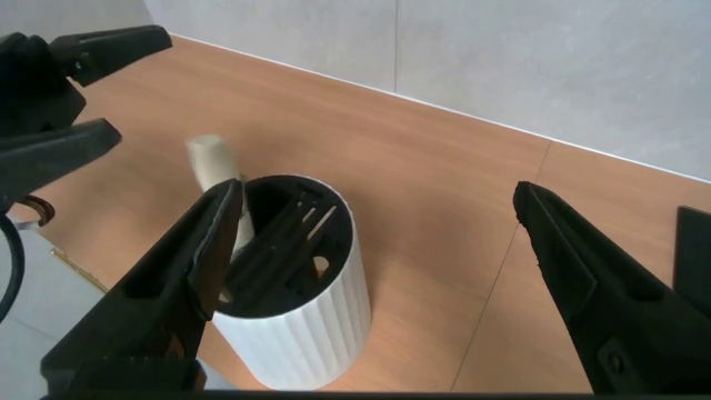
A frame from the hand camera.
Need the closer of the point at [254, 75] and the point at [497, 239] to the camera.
Of the two, the point at [254, 75] and the point at [497, 239], the one nearest the camera is the point at [497, 239].

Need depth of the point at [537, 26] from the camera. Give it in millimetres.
Along the camera's viewing axis, the point at [537, 26] is 560 millimetres out.

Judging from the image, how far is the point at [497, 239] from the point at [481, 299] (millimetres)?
A string stretched from the point at [497, 239] to the point at [481, 299] would measure 107 millimetres.

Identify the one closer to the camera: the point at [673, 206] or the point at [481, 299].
Between the point at [673, 206] and the point at [481, 299], the one closer to the camera is the point at [481, 299].

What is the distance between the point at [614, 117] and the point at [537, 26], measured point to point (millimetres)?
The point at [537, 26] lies at a distance from the point at [614, 117] of about 199 millimetres.

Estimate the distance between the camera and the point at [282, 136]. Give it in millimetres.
The point at [282, 136] lies at roughly 770 millimetres from the camera.

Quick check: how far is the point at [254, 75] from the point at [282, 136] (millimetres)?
The point at [254, 75] and the point at [282, 136] are 282 millimetres apart.

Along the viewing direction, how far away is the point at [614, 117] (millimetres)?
Seen from the camera, the point at [614, 117] lies at a depth of 591 millimetres.

